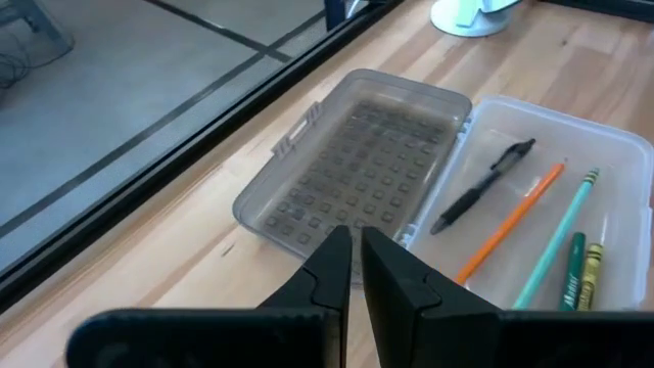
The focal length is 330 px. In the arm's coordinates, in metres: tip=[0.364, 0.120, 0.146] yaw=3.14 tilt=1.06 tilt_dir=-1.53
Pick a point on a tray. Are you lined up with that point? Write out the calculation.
Tray: at (623, 153)
Going straight down, the gripper lands at: (364, 356)
Gap right in the picture ≈ 0.231 m
Gap up in the picture ≈ 0.146 m
Picture right, in the arm's axes = (cos(yaw), sin(yaw)) = (cos(3.14), sin(3.14)) = (-1.000, 0.002)
Picture up, in the arm's axes = (-sin(yaw), cos(yaw)) = (-0.002, -1.000)
Move = gap right × picture right + gap up × picture up = 0.231 × (-1.000, 0.002) + 0.146 × (-0.002, -1.000) = (-0.231, -0.146) m
Goal = tip + move = (0.364, 0.120) + (-0.231, -0.146) = (0.133, -0.026) m
Length of the move = √((-0.231)² + (-0.146)²) = 0.273 m
Lined up (within 0.02 m)? 0.273 ≥ 0.02, so no
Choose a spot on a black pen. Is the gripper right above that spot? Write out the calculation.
Black pen: at (480, 189)
Going straight down, the gripper lands at: (364, 356)
Gap right in the picture ≈ 0.105 m
Gap up in the picture ≈ 0.120 m
Picture right, in the arm's axes = (cos(yaw), sin(yaw)) = (cos(3.14), sin(3.14)) = (-1.000, 0.002)
Picture up, in the arm's axes = (-sin(yaw), cos(yaw)) = (-0.002, -1.000)
Move = gap right × picture right + gap up × picture up = 0.105 × (-1.000, 0.002) + 0.120 × (-0.002, -1.000) = (-0.105, -0.120) m
Goal = tip + move = (0.364, 0.120) + (-0.105, -0.120) = (0.259, 0.000) m
Length of the move = √((-0.105)² + (-0.120)²) = 0.159 m
Lined up (within 0.02 m)? 0.159 ≥ 0.02, so no
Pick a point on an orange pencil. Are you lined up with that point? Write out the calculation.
Orange pencil: at (511, 221)
Going straight down, the gripper lands at: (364, 356)
Gap right in the picture ≈ 0.121 m
Gap up in the picture ≈ 0.090 m
Picture right, in the arm's axes = (cos(yaw), sin(yaw)) = (cos(3.14), sin(3.14)) = (-1.000, 0.002)
Picture up, in the arm's axes = (-sin(yaw), cos(yaw)) = (-0.002, -1.000)
Move = gap right × picture right + gap up × picture up = 0.121 × (-1.000, 0.002) + 0.090 × (-0.002, -1.000) = (-0.121, -0.090) m
Goal = tip + move = (0.364, 0.120) + (-0.121, -0.090) = (0.243, 0.030) m
Length of the move = √((-0.121)² + (-0.090)²) = 0.151 m
Lined up (within 0.02 m)? 0.151 ≥ 0.02, so no
